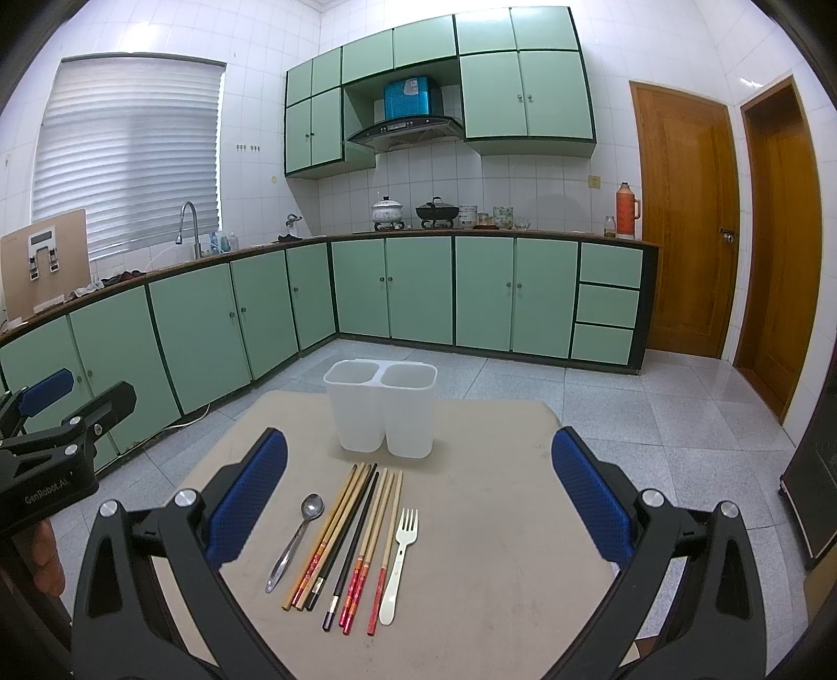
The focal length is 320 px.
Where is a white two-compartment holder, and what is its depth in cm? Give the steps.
Location: (379, 400)
Endpoints: (330, 405), (434, 411)
Size in pixels = sqrt((434 - 330)^2 + (411 - 405)^2) = 104 px
Real size: about 14.4 cm
Distance = focal length * real size / size in pixels = 320 * 14.4 / 104 = 44.3 cm
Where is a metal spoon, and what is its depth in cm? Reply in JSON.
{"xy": [312, 506], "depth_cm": 35.0}
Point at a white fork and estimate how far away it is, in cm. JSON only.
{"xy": [408, 527], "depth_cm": 32.8}
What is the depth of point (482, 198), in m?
2.137
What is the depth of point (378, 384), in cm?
41.4
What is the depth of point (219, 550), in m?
0.058
